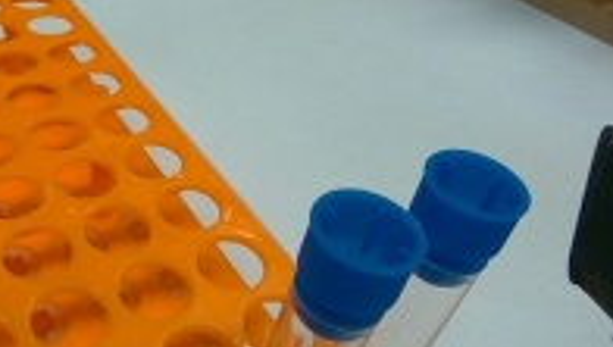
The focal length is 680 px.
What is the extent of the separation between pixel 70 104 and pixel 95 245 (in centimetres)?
6.2

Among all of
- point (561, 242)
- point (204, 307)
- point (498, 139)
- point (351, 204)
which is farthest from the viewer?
point (498, 139)

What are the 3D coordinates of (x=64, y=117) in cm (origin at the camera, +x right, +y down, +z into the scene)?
(-7.8, -1.8, 20.9)

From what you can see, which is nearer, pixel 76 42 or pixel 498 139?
pixel 76 42

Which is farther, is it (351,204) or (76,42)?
(76,42)

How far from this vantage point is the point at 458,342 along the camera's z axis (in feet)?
0.80

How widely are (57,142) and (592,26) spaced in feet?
1.24

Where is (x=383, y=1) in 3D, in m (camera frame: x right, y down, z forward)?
(0.048, -0.112, 0.449)

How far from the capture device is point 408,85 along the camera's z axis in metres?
0.37

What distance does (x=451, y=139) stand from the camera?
1.117 ft

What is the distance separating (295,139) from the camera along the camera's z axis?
312 millimetres

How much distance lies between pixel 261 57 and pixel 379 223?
268mm

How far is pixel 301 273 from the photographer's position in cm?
10.2

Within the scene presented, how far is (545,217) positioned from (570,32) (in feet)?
0.67

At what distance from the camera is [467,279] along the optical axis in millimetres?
122

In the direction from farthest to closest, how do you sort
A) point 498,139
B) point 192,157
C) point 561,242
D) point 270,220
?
point 498,139
point 561,242
point 270,220
point 192,157

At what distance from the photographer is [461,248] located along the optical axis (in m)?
0.12

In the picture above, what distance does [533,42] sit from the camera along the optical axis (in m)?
0.45

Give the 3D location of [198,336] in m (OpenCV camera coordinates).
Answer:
(-0.026, 0.038, 0.162)

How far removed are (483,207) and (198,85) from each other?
23.0cm

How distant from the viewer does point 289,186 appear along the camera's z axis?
0.29m

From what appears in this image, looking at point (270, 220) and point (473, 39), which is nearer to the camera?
point (270, 220)

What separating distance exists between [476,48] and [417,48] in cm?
3.9
